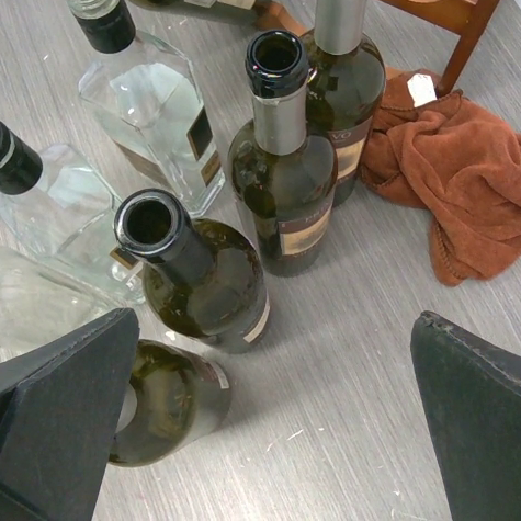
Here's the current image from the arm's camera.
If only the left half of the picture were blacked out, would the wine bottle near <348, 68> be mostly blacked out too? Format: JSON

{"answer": "no"}

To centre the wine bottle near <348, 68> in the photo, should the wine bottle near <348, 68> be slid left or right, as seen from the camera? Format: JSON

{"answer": "left"}

